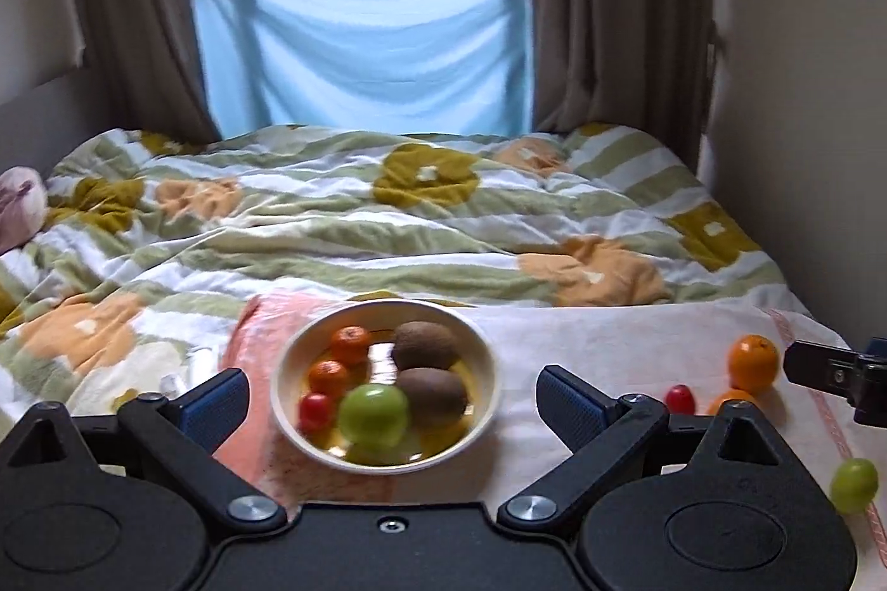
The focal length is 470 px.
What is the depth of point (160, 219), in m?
1.043
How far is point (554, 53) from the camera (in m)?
1.235
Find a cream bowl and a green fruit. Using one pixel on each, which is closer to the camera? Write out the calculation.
Cream bowl: pixel (380, 316), depth ≈ 47.4 cm
Green fruit: pixel (373, 416), depth ≈ 34.0 cm
Compare the depths: 34.0 < 47.4
Closer: green fruit
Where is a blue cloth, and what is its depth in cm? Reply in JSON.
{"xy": [380, 47], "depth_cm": 148.9}
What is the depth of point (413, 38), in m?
1.467
